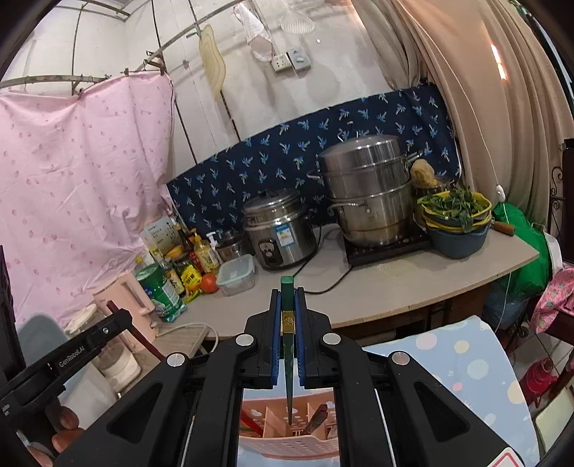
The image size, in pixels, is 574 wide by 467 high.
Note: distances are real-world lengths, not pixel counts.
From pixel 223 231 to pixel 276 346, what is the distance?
114.7 centimetres

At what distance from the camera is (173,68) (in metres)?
0.86

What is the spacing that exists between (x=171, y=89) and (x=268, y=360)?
138.7cm

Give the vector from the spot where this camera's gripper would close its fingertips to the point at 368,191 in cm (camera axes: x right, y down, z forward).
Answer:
(21.7, -17.3, 44.6)

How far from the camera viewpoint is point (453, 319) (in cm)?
58.3

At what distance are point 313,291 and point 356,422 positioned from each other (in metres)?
0.62

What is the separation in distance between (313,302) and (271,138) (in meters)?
0.70

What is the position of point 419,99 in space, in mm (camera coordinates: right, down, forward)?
(566, -612, 689)

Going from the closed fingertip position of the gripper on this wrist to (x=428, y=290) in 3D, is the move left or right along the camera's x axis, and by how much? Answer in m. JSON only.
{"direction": "right", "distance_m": 0.348}

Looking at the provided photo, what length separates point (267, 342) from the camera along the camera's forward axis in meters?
0.08

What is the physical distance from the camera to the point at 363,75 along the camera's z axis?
809 mm

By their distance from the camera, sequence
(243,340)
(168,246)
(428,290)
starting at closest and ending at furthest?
(243,340), (428,290), (168,246)

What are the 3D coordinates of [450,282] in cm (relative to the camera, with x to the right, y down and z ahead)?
(41.3, 10.4, 45.2)

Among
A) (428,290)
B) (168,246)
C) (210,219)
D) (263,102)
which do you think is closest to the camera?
(428,290)

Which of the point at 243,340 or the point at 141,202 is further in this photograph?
the point at 141,202

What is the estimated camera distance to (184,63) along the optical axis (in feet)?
2.79

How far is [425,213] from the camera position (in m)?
0.57

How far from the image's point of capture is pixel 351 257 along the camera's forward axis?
67.1 centimetres

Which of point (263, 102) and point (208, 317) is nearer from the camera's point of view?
point (208, 317)

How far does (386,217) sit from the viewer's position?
596 mm

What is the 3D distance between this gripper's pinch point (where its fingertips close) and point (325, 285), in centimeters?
54.2

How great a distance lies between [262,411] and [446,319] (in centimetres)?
67.8

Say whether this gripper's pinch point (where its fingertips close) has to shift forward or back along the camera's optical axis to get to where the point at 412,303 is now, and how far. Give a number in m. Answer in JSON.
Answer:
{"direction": "forward", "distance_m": 0.324}

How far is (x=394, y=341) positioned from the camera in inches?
16.26

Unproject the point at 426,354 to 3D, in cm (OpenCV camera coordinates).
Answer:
(27.8, 22.7, 34.2)

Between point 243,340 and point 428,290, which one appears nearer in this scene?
point 243,340

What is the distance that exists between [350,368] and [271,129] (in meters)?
0.98
